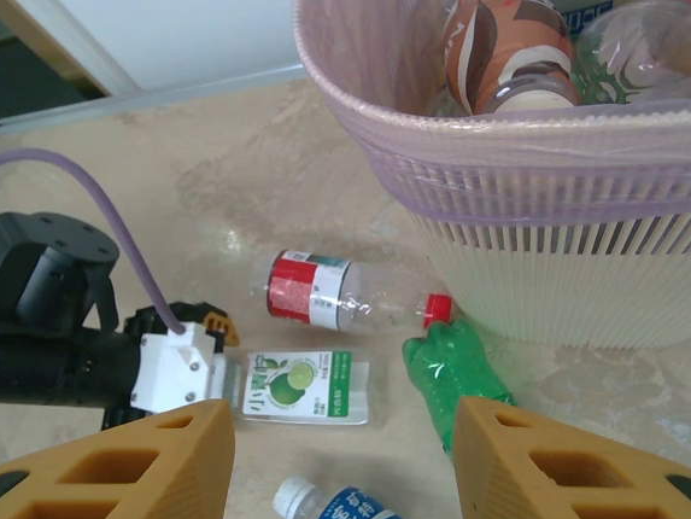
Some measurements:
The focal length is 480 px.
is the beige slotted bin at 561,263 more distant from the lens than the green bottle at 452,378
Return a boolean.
False

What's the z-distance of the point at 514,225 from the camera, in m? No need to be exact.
0.18 m

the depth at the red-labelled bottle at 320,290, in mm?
396 mm

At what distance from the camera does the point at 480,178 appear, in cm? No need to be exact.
15 cm

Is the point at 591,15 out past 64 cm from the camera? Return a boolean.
False

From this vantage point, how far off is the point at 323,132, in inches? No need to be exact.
22 in

